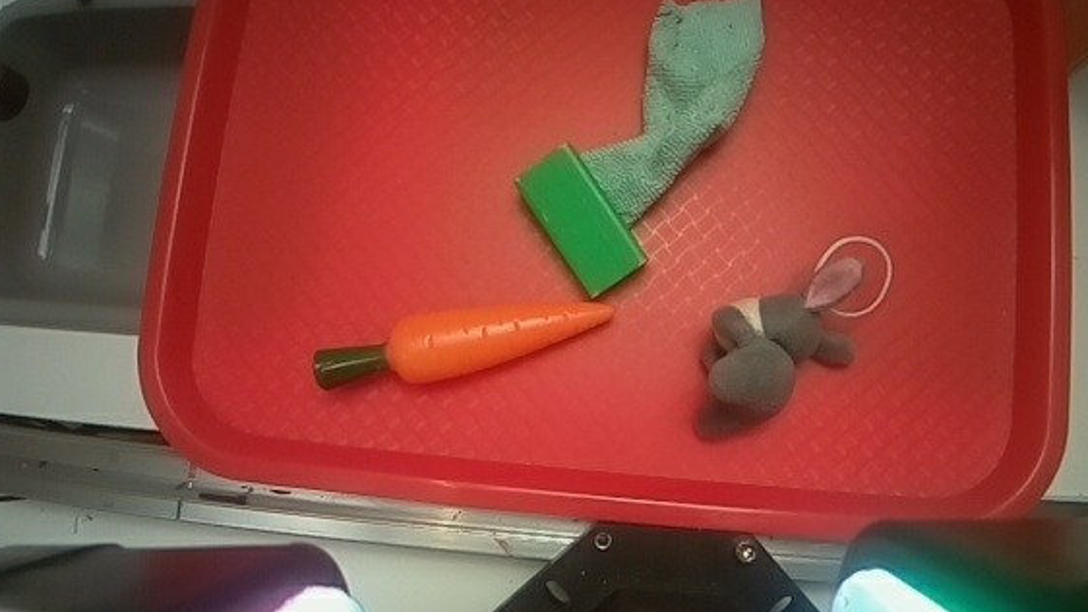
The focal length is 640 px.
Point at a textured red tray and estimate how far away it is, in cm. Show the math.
Location: (920, 84)
Edge pixels: (172, 153), (1067, 231)
Size in pixels = √((1067 − 172)² + (231 − 153)²) = 898 px
Real size ≈ 41.1 cm
Distance = focal length × real size ÷ size in pixels = 640 × 41.1 ÷ 898 = 29.3 cm
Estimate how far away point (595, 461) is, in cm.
28.3
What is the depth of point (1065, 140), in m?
0.283
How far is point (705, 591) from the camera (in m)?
0.252
